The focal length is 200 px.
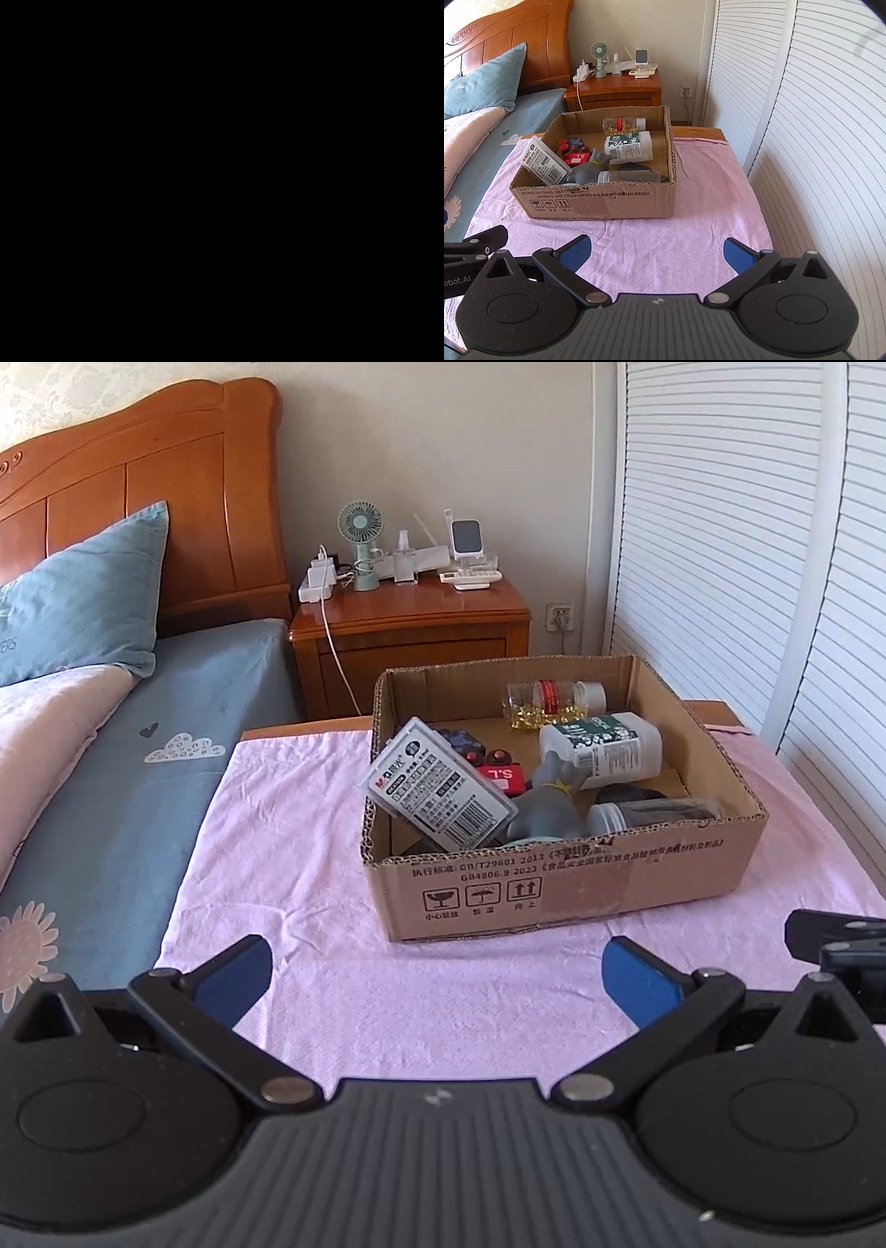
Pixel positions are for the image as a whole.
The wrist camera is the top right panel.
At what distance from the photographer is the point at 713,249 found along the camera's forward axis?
0.283 m

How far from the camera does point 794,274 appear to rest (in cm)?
6.1

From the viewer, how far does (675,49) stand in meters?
1.064

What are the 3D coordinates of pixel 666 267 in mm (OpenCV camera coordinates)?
(11, 105, 265)

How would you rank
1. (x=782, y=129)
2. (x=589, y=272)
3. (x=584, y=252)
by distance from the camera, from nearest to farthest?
(x=584, y=252), (x=589, y=272), (x=782, y=129)

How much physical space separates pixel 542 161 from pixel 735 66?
35.20 inches

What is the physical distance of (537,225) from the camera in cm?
30.0

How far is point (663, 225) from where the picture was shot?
1.017 feet

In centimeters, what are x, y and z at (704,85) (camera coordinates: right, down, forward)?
(30.7, -69.9, 122.6)

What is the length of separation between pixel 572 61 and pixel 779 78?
1.131 meters

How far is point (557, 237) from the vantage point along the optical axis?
0.289m

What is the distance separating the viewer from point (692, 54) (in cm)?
108.9

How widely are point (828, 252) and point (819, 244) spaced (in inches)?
1.37

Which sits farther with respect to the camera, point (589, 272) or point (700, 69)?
point (700, 69)

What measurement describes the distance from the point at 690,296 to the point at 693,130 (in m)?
0.485

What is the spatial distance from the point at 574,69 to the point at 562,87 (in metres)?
0.169

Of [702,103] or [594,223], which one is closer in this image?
[594,223]

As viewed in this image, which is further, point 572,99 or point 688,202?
point 572,99

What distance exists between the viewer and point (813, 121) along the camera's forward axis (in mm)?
355

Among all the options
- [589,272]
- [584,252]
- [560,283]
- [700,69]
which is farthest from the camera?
[700,69]

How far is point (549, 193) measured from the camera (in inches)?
10.28

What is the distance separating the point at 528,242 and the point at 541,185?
0.109m

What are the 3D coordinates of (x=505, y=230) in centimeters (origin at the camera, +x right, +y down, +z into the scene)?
(-12.9, 3.4, 13.6)
